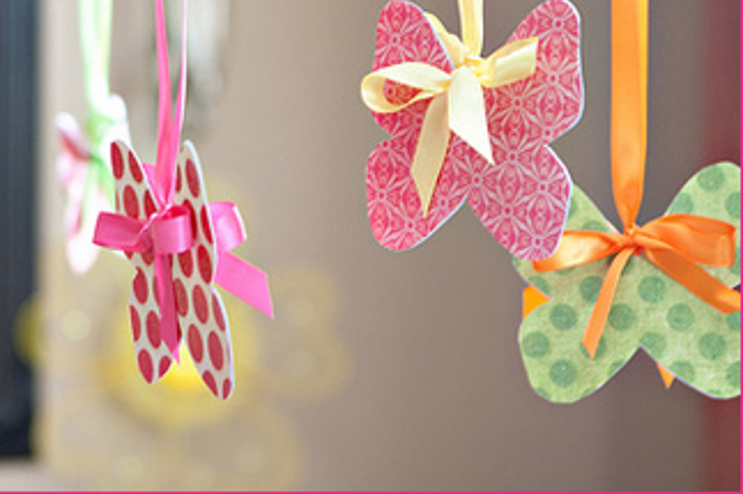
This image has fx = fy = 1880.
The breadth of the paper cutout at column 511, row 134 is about 82 mm.
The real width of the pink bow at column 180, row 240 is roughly 57 mm.
